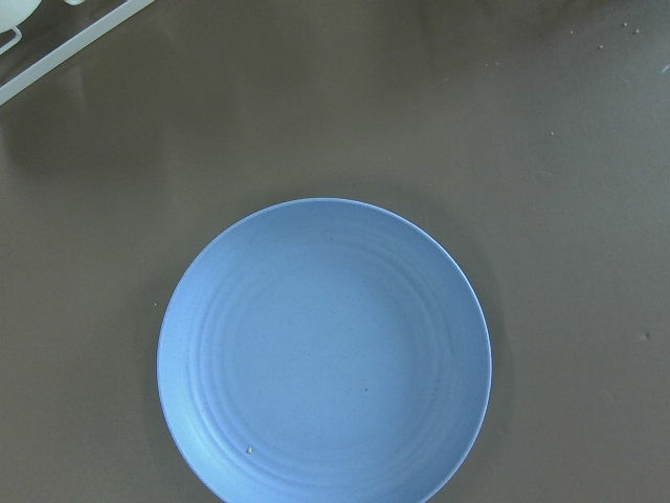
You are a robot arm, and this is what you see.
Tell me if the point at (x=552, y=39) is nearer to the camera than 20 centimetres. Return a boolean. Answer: False
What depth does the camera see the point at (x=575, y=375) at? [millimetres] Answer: 347 millimetres.
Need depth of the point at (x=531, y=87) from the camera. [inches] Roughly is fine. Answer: 14 inches.
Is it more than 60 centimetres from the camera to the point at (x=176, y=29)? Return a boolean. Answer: False
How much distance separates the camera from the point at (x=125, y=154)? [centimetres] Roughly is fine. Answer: 37 centimetres.
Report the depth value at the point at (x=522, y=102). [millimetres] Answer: 360 millimetres.
